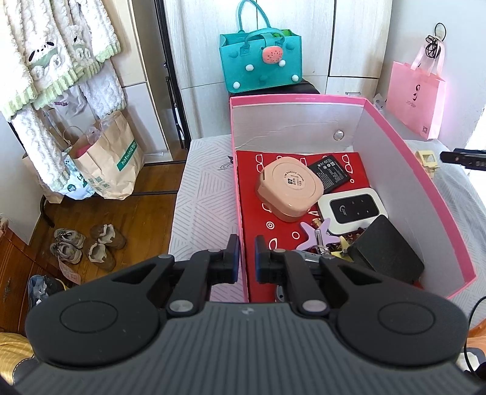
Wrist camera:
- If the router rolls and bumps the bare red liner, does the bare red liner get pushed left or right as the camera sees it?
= left
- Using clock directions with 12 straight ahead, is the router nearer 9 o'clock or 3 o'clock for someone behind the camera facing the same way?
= 3 o'clock
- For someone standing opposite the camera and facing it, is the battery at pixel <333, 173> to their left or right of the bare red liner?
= left
